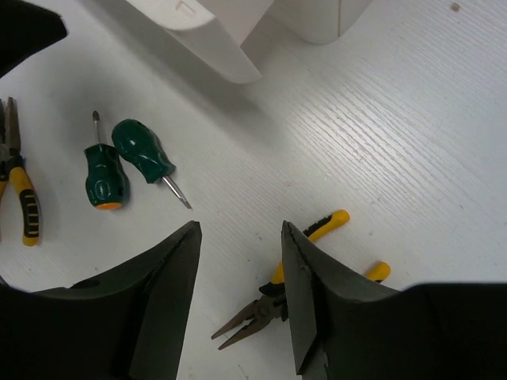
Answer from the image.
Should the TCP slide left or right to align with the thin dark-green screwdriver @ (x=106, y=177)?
Left

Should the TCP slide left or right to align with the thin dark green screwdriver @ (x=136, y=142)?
Left

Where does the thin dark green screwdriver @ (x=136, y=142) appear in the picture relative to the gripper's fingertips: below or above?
Above

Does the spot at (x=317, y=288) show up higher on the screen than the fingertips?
No

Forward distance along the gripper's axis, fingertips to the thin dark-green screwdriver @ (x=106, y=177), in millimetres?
106 millimetres

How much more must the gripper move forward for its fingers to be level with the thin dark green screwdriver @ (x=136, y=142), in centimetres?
12.2 centimetres

